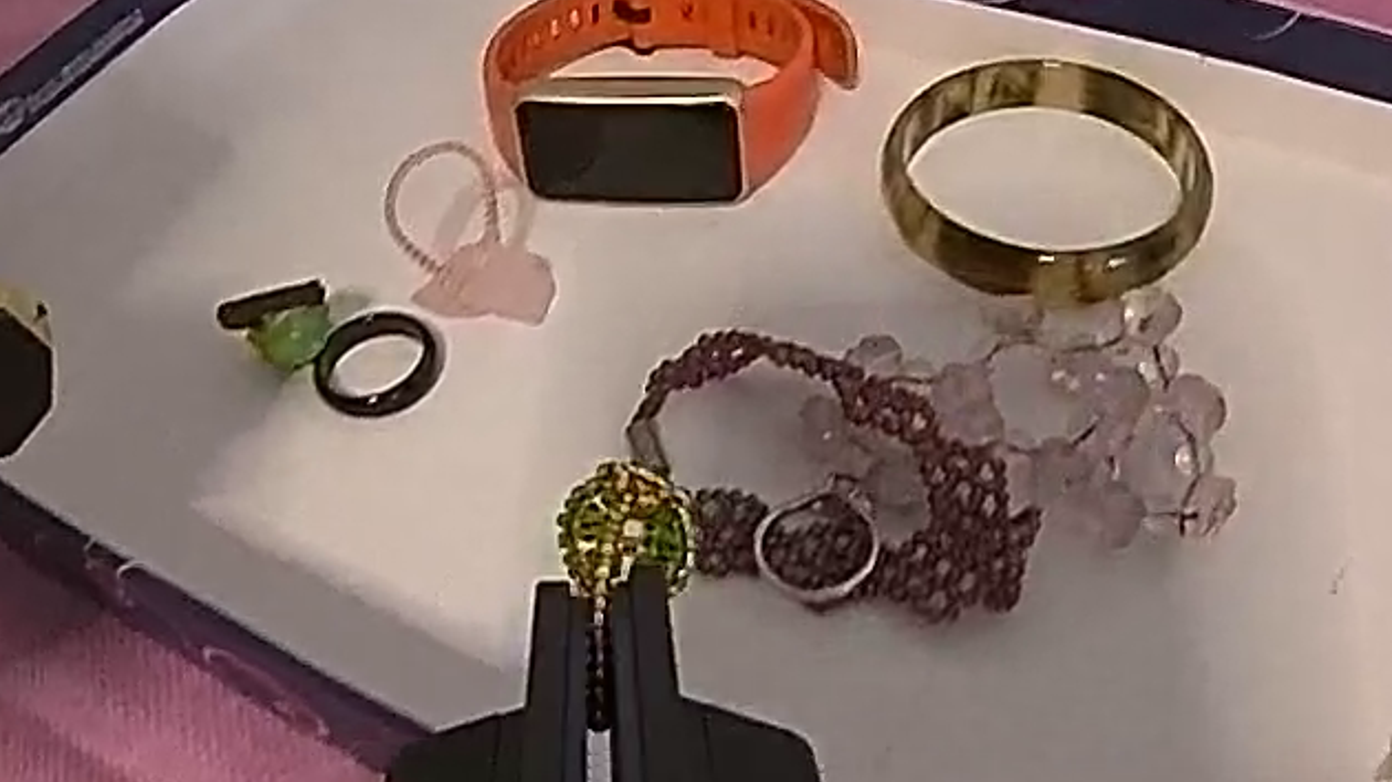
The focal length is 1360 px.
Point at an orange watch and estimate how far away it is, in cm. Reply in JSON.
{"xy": [595, 140], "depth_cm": 24.7}
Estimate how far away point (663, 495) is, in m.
0.130
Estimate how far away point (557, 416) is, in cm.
22.1
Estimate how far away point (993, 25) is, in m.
0.262
